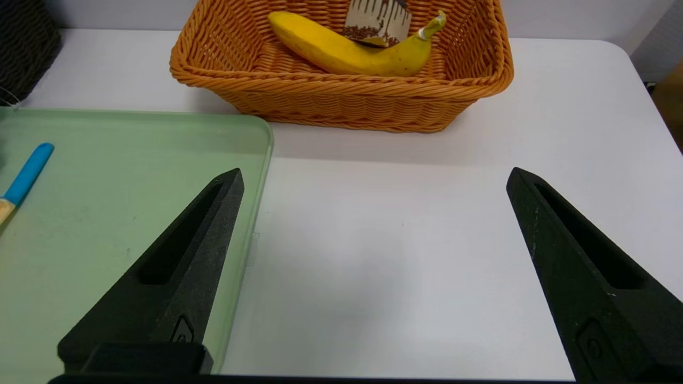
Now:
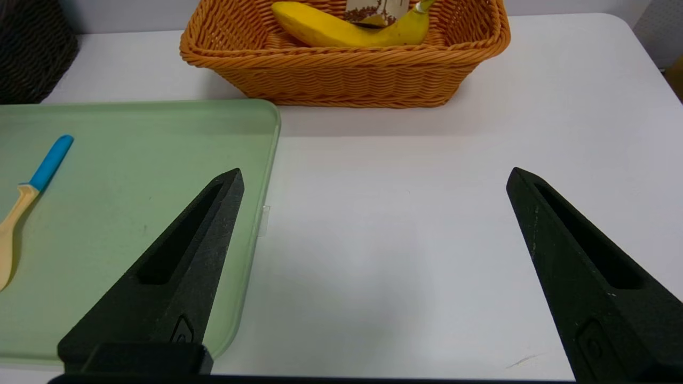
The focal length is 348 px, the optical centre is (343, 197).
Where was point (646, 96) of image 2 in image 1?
[642, 133]
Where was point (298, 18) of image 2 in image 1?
[295, 31]
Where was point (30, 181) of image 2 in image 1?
[5, 195]
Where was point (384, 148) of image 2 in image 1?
[379, 175]
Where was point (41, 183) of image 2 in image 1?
[17, 196]
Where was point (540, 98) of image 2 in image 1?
[538, 130]
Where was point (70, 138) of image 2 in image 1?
[50, 147]
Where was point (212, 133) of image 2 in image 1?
[201, 149]
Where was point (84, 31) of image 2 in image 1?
[68, 25]
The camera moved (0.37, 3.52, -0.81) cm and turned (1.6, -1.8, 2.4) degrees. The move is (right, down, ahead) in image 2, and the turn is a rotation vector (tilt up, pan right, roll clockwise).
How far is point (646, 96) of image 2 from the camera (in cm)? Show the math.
Same point in image 1: (642, 133)
Lens distortion: small
With the camera's turn undone = (642, 133) rotated by (-1.6, 1.8, -2.4) degrees = (657, 128)
Disparity in y = 128 - 96 = 32 px
Pixels from centre = 128 - 197 = -69 px
Depth = (focal length * move down - pixels from centre * move ahead) / disparity = (348 * 3.52 - (-69) * (-0.81)) / 32 = (1224.96 - 55.89) / 32 = 1169.07 / 32 = 36.5 cm
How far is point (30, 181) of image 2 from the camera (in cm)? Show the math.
Same point in image 1: (5, 195)
Lens distortion: small
With the camera's turn undone = (5, 195) rotated by (-1.6, 1.8, -2.4) degrees = (26, 218)
Disparity in y = 218 - 181 = 37 px
Pixels from centre = 218 - 197 = 21 px
Depth = (focal length * move down - pixels from centre * move ahead) / disparity = (348 * 3.52 - 21 * (-0.81)) / 37 = (1224.96 - (-17.01)) / 37 = 1241.97 / 37 = 33.6 cm
